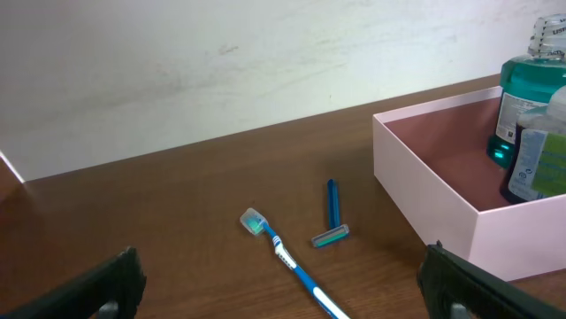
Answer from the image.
The blue toothbrush seen at (x=254, y=221) left or right of gripper?
Left.

To reach the bottle seen at (x=533, y=72), which way would the blue toothbrush seen at (x=254, y=221) need to slide across the image, right or left?
Right.

Quick one: down or up in the image to get the gripper lined up with the bottle seen at (x=533, y=72)?
Up.

If the robot picked up the blue toothbrush seen at (x=254, y=221), which way would it have to carry it in the image to reach the bottle seen at (x=533, y=72), down or up?
Up.

